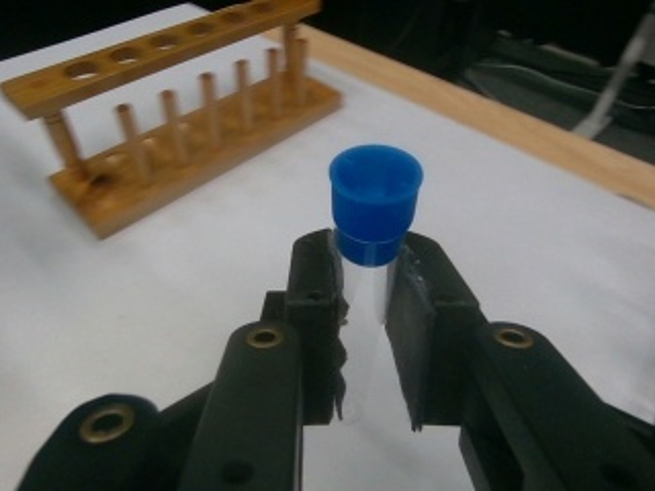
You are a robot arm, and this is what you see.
what is distance between the blue cap near [375, 201] and the wooden tube rack near [179, 134]
Report lengths in centimetres.
Answer:
26.6cm
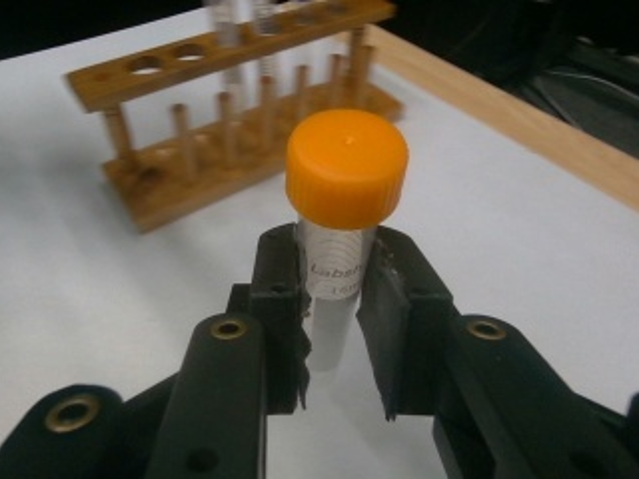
what is distance between pixel [46, 264] and the orange-capped tube near [342, 212]
Report lengths in centimetres.
Answer:
26.0cm
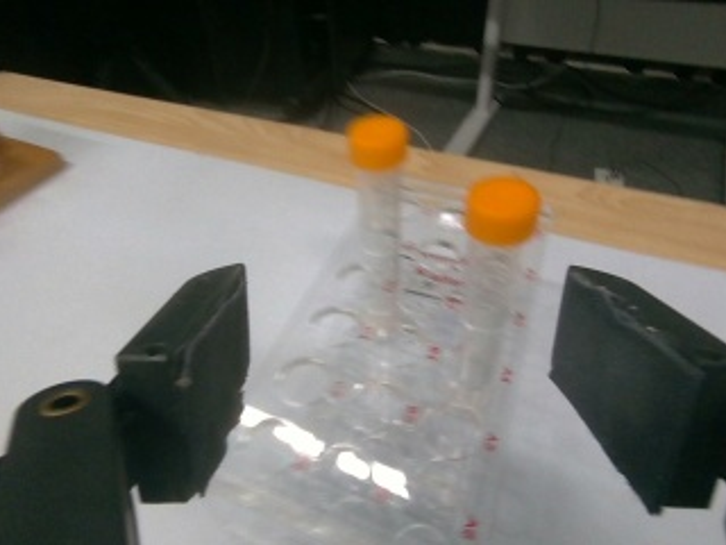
what is distance between pixel [536, 428] and pixel [252, 294]
Report lengths in centimetres.
Answer:
16.4cm
